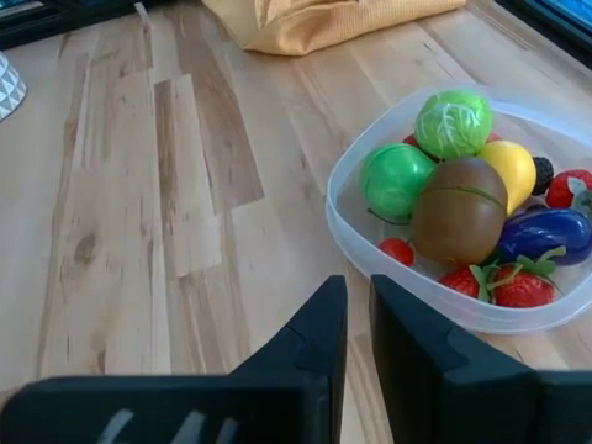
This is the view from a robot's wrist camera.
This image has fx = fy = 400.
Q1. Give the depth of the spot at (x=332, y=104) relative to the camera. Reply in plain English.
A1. Approximately 39.5 cm.

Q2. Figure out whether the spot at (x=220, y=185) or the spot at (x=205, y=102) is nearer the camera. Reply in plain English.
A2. It looks like the spot at (x=220, y=185) is nearer.

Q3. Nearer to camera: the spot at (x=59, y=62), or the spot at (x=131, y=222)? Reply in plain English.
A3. The spot at (x=131, y=222) is closest.

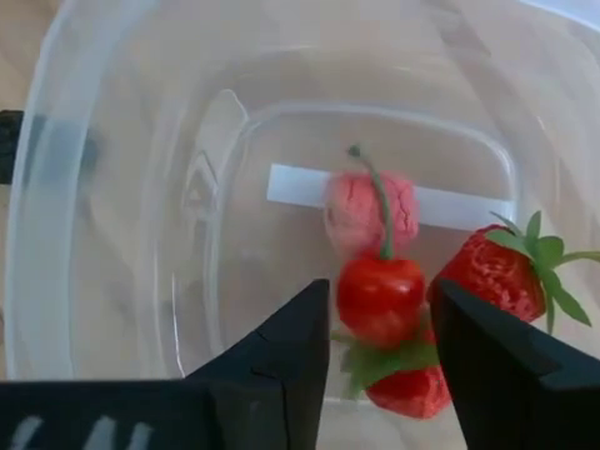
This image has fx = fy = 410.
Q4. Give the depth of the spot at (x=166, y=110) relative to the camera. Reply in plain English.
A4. Approximately 14.0 cm.

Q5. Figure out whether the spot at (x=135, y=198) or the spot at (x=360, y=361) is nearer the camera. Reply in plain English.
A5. It looks like the spot at (x=360, y=361) is nearer.

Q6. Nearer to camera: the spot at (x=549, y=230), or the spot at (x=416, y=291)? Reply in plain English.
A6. The spot at (x=416, y=291) is closest.

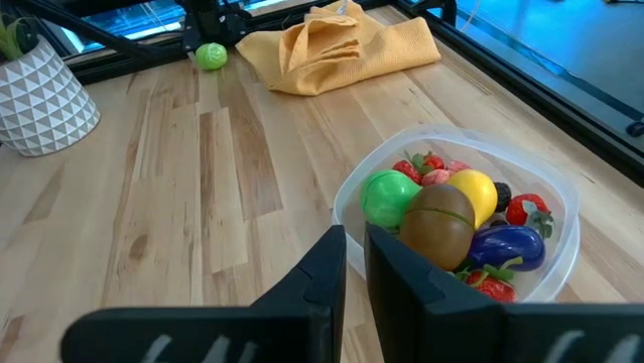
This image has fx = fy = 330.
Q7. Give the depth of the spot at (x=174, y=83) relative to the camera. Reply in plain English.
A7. Approximately 58.9 cm.

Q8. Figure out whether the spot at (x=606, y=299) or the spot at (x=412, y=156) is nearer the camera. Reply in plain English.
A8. It looks like the spot at (x=606, y=299) is nearer.

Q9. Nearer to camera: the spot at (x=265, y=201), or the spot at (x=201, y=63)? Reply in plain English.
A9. The spot at (x=265, y=201) is closest.

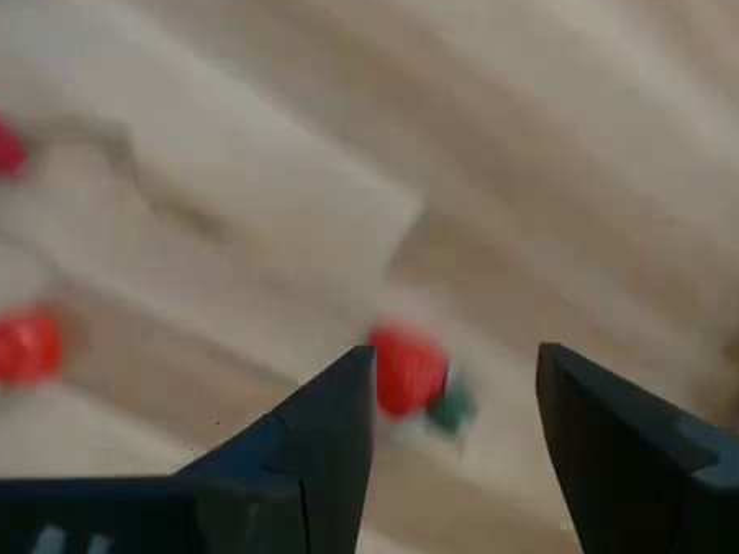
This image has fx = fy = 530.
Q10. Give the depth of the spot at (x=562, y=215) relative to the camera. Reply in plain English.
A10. Approximately 20.6 cm.

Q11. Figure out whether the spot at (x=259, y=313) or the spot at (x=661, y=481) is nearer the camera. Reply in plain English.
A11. It looks like the spot at (x=661, y=481) is nearer.

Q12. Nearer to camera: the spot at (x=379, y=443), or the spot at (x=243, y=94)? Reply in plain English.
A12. The spot at (x=243, y=94) is closest.

